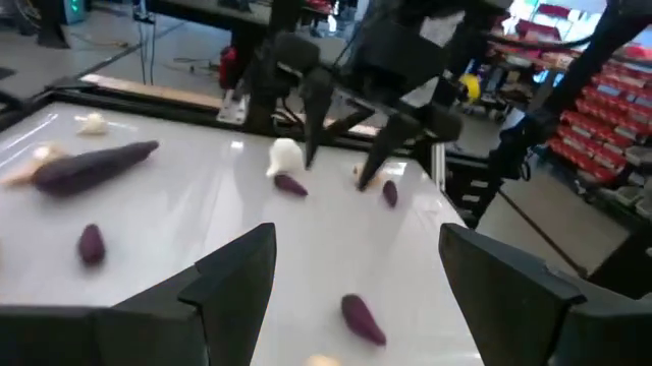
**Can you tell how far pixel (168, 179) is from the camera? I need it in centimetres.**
47.7 centimetres

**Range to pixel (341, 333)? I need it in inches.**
13.0 inches

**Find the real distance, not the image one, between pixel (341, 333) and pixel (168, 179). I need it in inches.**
12.9 inches

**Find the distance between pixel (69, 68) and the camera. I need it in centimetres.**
280.5 centimetres

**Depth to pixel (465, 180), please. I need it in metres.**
0.795 metres

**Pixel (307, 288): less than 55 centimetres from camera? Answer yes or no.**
Yes

